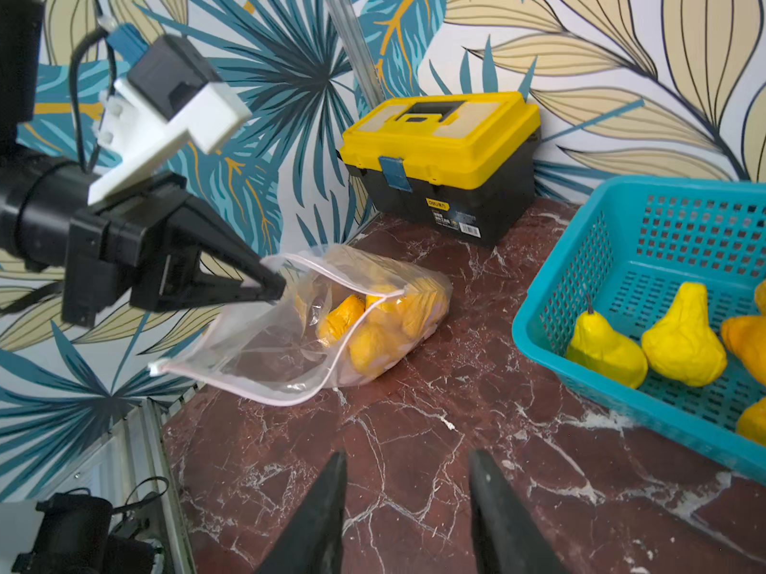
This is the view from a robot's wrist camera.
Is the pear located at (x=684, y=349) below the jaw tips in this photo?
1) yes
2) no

2)

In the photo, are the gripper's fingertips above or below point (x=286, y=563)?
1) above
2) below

1)

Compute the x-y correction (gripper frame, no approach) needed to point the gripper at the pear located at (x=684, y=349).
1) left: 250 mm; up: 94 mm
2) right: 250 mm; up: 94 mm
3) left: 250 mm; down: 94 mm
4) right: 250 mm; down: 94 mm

4)

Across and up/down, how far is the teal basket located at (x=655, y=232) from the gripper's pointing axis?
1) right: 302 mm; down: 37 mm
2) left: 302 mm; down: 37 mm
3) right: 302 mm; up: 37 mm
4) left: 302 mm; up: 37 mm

1)

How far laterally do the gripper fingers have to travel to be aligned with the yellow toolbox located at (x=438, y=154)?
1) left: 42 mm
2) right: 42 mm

2)

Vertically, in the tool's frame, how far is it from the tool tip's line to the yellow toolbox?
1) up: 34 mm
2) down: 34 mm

1)

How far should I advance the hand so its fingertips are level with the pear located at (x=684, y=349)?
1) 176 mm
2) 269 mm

1)

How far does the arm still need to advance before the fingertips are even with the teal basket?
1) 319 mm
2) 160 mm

1)

